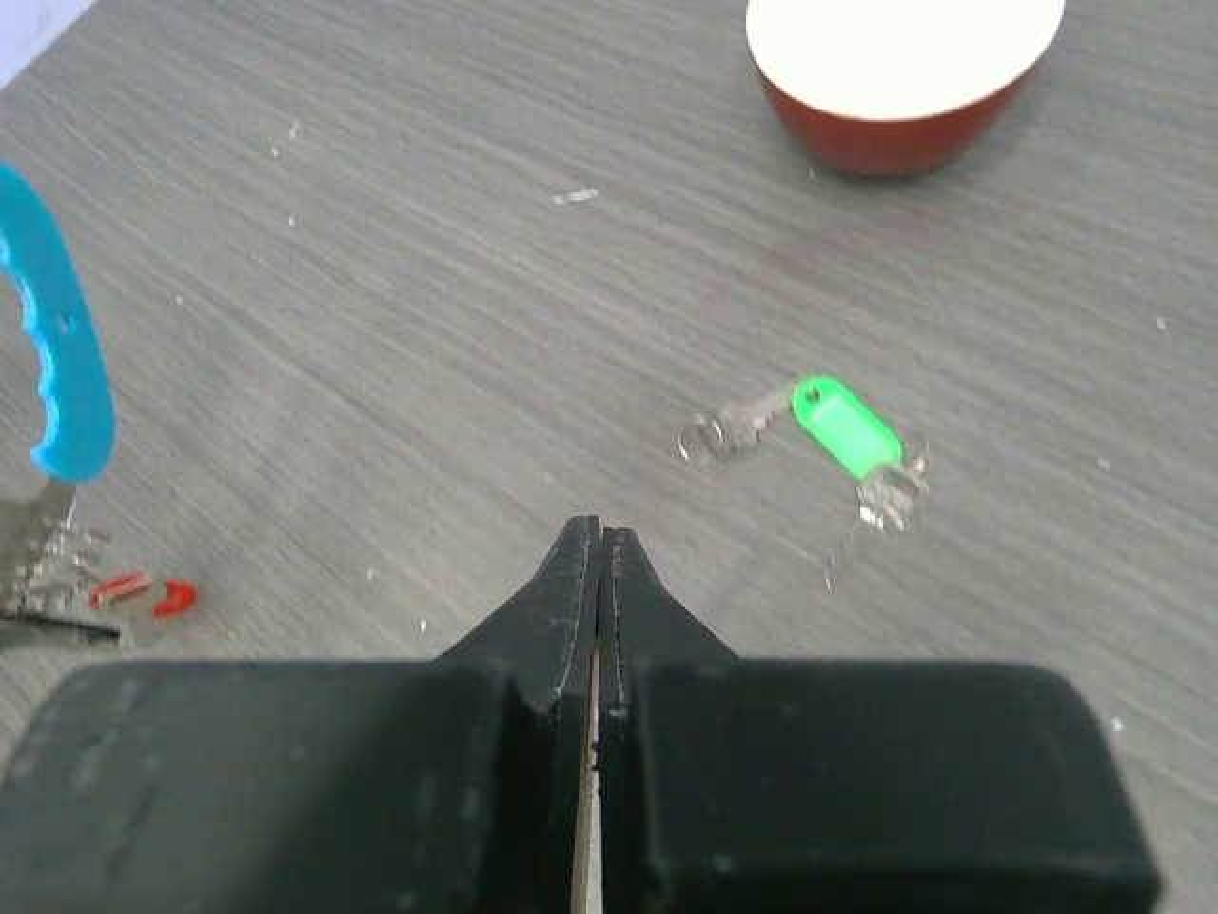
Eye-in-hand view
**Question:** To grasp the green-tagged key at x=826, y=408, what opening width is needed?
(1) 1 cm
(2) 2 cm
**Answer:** 2

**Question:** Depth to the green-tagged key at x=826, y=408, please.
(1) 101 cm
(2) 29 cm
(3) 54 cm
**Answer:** 2

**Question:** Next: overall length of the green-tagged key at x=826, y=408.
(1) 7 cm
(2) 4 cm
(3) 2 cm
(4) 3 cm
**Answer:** 2

